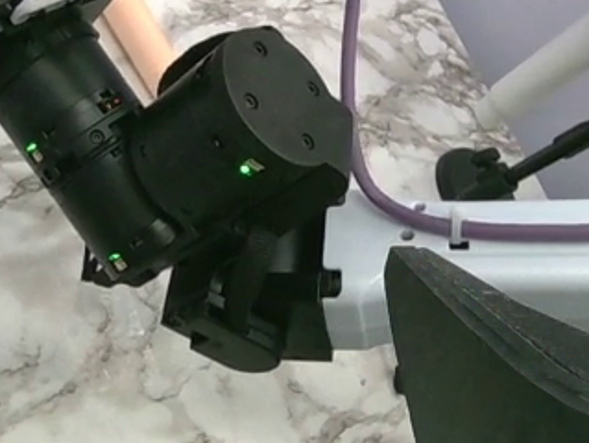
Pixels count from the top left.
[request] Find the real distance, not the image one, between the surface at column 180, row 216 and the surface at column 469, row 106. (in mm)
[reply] It's about 663 millimeters.
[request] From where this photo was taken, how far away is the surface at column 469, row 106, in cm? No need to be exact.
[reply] Maybe 88 centimeters.
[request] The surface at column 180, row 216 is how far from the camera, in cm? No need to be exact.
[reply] The camera is 28 centimeters from the surface at column 180, row 216.
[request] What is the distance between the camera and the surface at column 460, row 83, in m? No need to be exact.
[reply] It's about 0.89 meters away.
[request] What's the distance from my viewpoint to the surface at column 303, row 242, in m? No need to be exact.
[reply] Roughly 0.33 meters.
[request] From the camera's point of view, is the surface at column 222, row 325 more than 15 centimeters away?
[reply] Yes.
